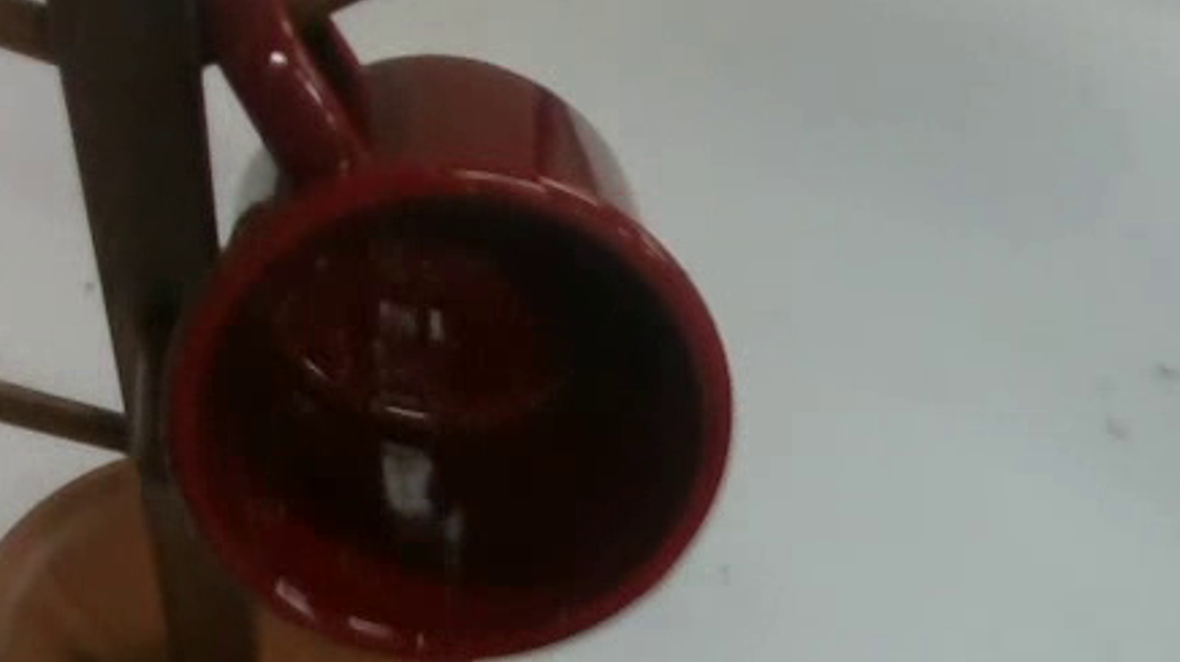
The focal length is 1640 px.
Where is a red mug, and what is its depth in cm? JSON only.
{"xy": [451, 394], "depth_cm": 37.6}
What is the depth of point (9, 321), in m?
0.56
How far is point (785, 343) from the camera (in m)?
0.63
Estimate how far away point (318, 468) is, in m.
0.34
